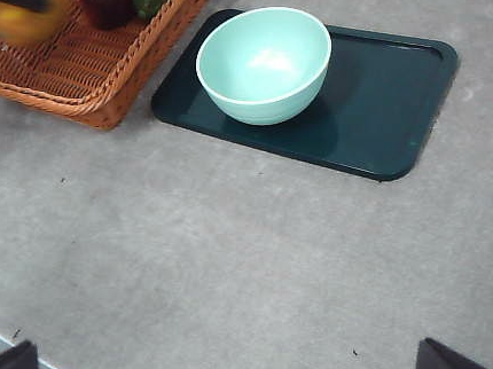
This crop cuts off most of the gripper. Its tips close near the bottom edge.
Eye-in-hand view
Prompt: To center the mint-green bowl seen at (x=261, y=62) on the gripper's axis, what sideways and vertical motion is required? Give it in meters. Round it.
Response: 0.03 metres right / 0.04 metres up.

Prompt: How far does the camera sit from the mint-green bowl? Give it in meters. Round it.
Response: 0.50 metres.

